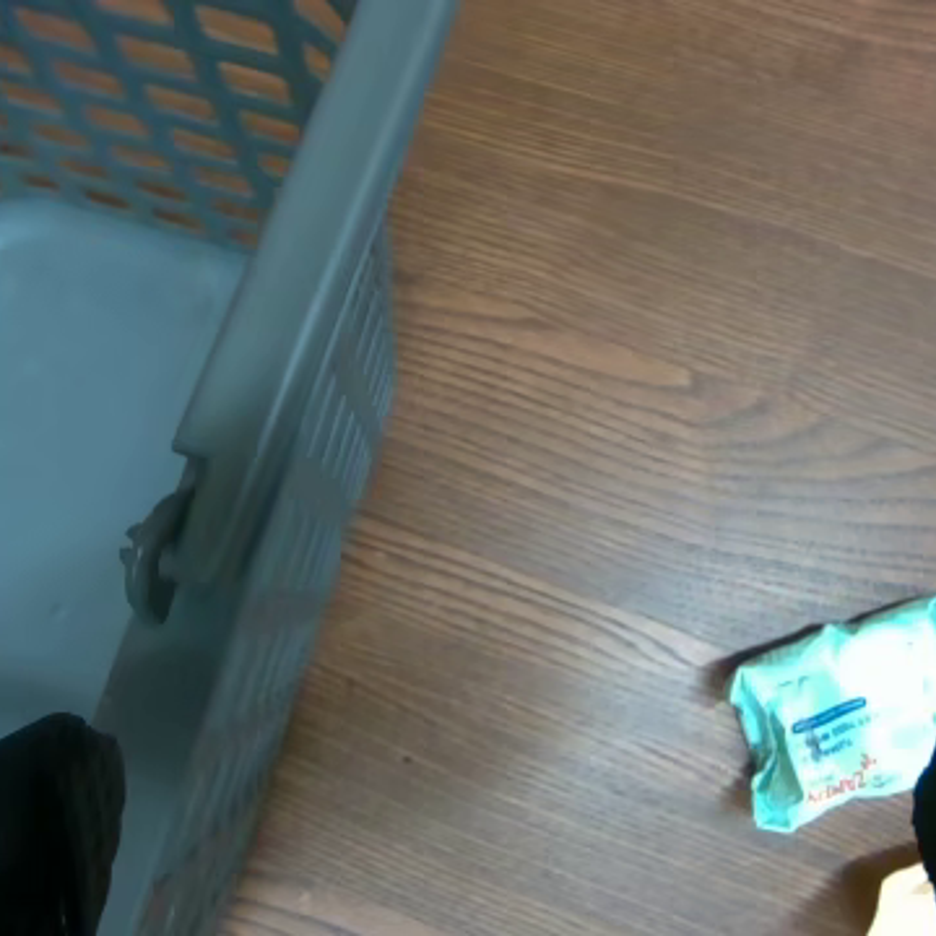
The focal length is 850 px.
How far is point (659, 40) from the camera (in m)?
0.449
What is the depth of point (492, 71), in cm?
44.6
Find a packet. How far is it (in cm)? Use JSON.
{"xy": [851, 698], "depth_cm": 36.6}
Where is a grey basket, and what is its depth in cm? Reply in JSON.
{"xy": [29, 336], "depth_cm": 39.6}
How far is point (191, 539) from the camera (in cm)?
15.1
